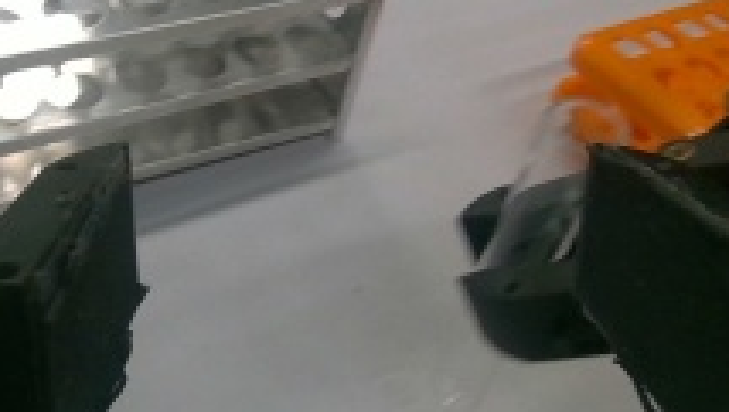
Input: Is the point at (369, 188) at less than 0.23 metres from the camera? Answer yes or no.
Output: No.
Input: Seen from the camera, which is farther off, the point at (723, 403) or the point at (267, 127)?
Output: The point at (267, 127).
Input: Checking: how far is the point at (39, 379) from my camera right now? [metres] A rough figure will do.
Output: About 0.07 metres.
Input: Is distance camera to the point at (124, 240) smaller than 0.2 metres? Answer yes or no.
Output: Yes.
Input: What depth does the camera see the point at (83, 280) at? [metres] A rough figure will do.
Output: About 0.08 metres.
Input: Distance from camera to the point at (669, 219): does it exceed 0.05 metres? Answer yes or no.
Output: Yes.
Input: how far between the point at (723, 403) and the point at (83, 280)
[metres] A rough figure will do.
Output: About 0.07 metres.
